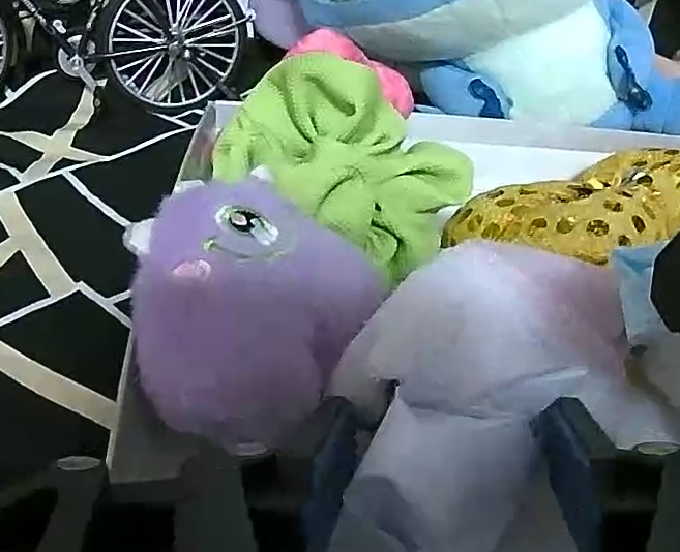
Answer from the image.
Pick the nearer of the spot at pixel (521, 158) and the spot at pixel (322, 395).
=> the spot at pixel (322, 395)
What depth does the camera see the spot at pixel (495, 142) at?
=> ~283 mm
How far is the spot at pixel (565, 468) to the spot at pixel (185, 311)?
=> ~86 mm
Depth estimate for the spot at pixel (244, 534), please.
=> ~80 mm
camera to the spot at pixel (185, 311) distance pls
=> ~162 mm
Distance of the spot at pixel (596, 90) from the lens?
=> ~289 mm
